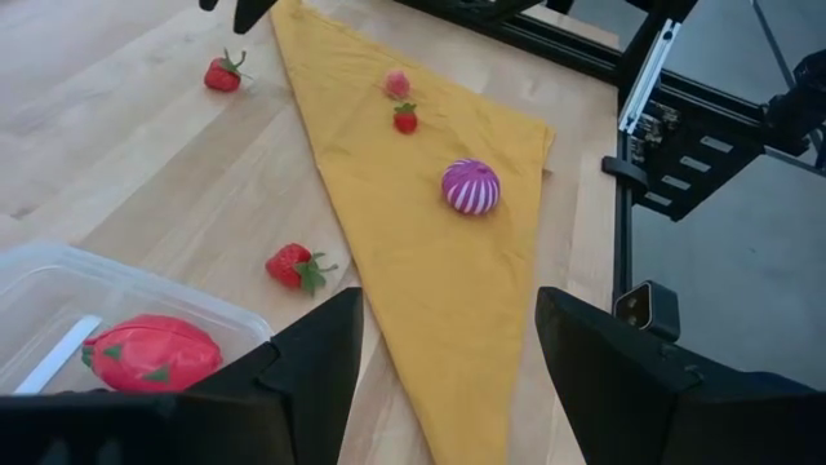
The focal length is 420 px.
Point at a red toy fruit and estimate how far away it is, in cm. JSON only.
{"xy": [152, 355], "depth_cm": 23.0}
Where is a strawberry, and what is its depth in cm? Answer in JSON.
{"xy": [293, 270], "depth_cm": 30.7}
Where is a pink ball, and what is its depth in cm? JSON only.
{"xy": [471, 189], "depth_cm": 37.8}
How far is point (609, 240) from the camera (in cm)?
43.1
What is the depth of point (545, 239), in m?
0.412
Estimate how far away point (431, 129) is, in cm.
46.3
